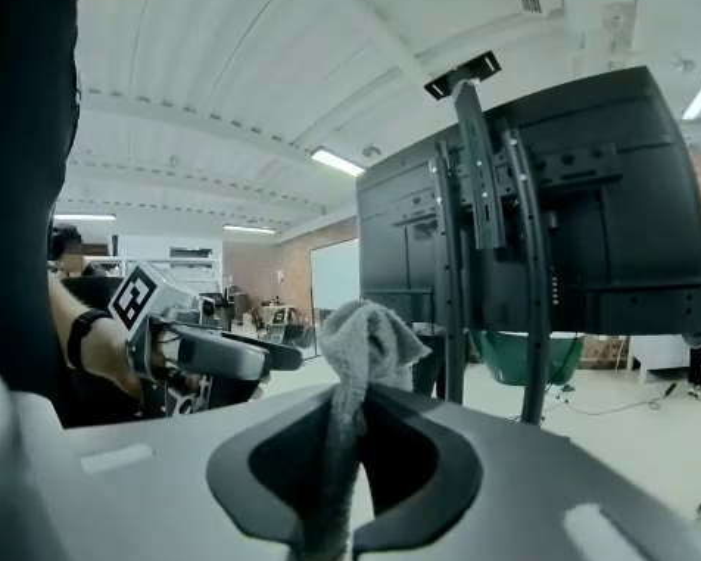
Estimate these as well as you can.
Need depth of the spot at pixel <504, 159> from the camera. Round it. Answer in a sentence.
The photo places the spot at pixel <504, 159> at a depth of 45 centimeters.

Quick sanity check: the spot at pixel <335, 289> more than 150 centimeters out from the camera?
Yes.

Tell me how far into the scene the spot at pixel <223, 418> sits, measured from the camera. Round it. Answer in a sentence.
The z-distance from the camera to the spot at pixel <223, 418> is 6 centimeters.

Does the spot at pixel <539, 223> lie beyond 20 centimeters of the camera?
Yes.

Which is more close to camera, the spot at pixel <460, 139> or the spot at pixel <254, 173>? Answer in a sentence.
The spot at pixel <460, 139> and the spot at pixel <254, 173> differ in depth, and the closer of them is the spot at pixel <460, 139>.

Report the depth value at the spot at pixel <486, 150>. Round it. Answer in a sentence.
The photo places the spot at pixel <486, 150> at a depth of 47 centimeters.

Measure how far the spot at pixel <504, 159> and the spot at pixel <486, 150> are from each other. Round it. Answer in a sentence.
The direct distance between the spot at pixel <504, 159> and the spot at pixel <486, 150> works out to 5 centimeters.

